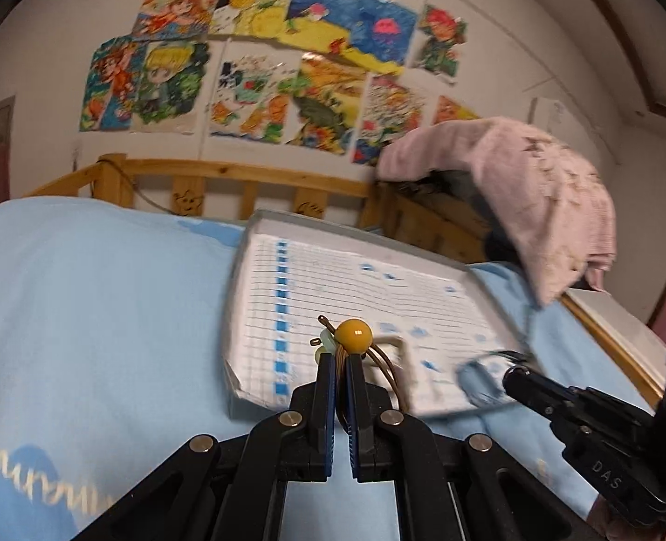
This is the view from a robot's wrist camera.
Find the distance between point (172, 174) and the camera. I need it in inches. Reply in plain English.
Point (172, 174) sits 33.2 inches from the camera.
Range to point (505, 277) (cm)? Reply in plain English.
The distance from the camera to point (505, 277) is 47.0 centimetres.
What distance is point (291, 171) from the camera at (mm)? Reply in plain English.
The distance between the lens and point (291, 171) is 984 millimetres.
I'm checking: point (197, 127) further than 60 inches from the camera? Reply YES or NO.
NO.
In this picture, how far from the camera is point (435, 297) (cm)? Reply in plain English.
Point (435, 297) sits 37.8 centimetres from the camera.
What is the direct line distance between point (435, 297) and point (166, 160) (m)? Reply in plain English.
In the real scene, point (435, 297) and point (166, 160) are separated by 0.942 metres, point to point.
